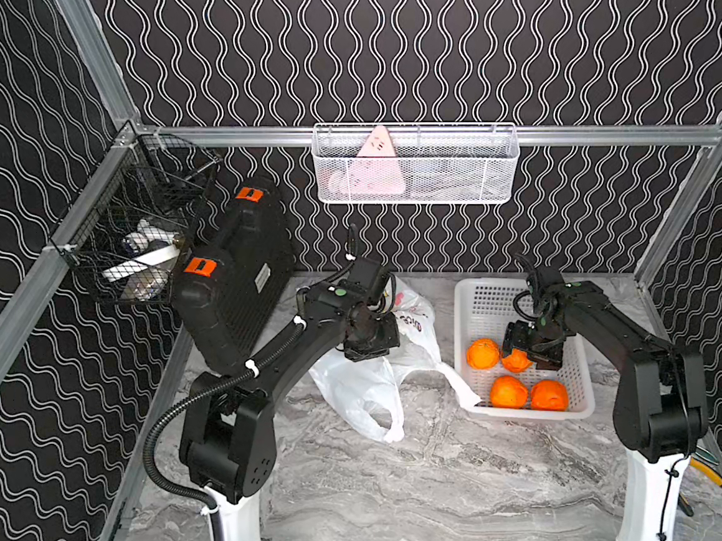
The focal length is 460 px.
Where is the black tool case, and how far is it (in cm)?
(227, 294), 89.8 cm
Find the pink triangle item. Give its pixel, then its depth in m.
(376, 170), 0.880 m
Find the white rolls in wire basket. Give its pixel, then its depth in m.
(151, 251), 0.764 m
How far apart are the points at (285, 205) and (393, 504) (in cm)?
71.8
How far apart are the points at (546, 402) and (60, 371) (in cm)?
86.2
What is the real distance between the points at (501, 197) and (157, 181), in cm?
72.6
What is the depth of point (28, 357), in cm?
68.7
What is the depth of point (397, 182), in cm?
89.9
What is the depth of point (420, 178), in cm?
97.6
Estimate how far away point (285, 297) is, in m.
1.181
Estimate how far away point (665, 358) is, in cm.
59.3
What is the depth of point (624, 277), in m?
1.247
